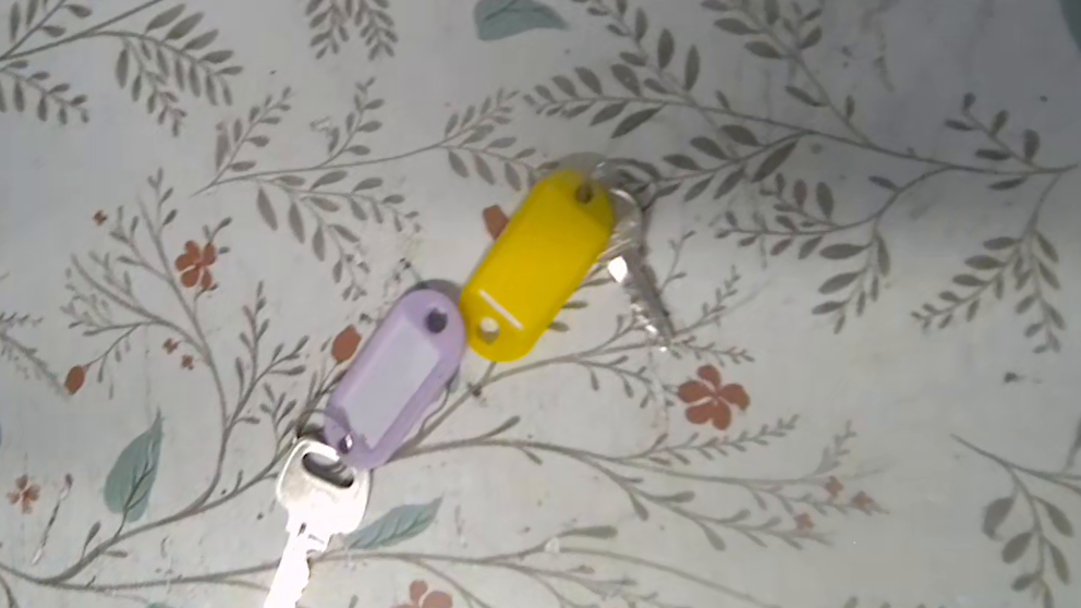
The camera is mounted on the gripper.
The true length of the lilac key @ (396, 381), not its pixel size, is 4.8 cm.
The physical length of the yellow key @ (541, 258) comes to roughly 4.9 cm.
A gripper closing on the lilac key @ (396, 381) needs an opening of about 2.4 cm.
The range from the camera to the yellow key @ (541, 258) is 17.5 cm.
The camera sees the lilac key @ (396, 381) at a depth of 18.6 cm.
